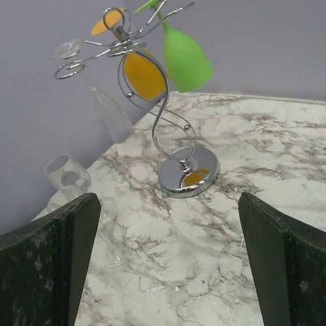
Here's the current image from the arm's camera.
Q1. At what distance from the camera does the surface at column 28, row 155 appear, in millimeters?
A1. ~744mm.

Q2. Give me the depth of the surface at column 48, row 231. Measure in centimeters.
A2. ~9cm.

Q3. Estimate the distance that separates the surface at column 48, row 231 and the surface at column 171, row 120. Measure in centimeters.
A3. ~75cm.

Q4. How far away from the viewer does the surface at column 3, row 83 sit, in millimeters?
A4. ~671mm.

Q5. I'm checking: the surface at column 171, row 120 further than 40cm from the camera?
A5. Yep.

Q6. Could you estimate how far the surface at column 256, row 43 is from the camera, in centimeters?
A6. ~64cm.

